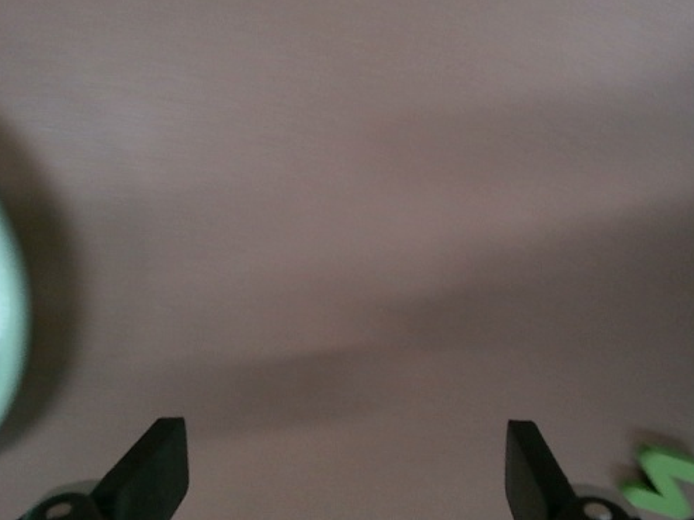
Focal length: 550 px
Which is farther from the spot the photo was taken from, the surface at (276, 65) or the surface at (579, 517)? The surface at (276, 65).
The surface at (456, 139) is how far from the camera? 22.5 centimetres.
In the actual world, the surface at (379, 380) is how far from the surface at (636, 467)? 13.4 centimetres.
